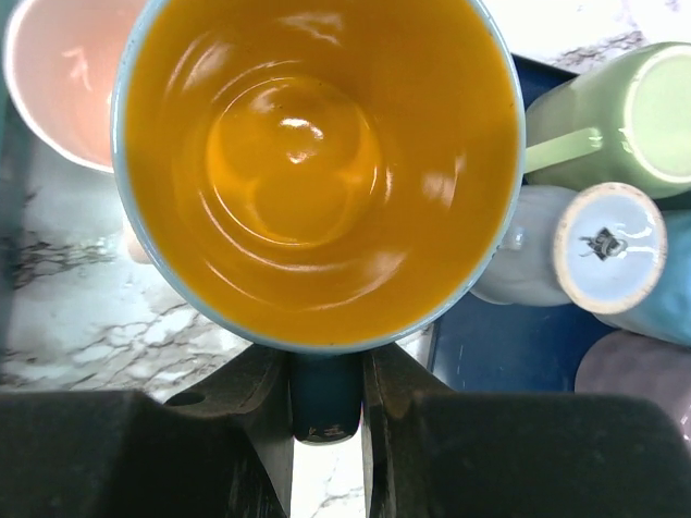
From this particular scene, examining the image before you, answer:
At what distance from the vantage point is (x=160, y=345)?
0.273 metres

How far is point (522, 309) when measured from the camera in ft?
1.021

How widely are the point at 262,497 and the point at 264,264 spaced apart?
0.177ft

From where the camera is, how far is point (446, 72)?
0.320 feet

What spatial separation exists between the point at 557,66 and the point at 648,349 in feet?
0.682

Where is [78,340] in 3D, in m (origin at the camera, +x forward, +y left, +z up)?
(0.265, 0.166, -0.051)

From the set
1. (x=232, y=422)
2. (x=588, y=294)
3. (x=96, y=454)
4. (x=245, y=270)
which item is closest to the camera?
(x=96, y=454)

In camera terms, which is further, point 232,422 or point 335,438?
point 335,438

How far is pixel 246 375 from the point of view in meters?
0.088

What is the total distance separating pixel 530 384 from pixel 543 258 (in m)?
0.138

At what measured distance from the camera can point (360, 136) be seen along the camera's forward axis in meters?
0.123

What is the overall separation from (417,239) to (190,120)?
61 millimetres

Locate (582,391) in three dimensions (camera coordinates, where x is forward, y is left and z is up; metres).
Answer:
(0.312, -0.176, -0.098)

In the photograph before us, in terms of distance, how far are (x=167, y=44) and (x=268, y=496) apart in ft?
0.306

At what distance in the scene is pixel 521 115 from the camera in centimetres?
8.8

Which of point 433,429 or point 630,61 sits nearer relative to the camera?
point 433,429

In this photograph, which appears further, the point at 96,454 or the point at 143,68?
the point at 143,68

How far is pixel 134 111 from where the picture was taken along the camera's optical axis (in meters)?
0.080

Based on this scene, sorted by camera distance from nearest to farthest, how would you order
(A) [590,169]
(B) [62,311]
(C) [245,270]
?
(C) [245,270] < (A) [590,169] < (B) [62,311]

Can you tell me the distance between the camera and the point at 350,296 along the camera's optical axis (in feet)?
0.335

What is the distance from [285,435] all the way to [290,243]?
51 millimetres

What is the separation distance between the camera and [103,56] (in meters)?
0.212

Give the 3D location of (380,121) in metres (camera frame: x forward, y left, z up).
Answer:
(0.120, -0.010, 0.039)
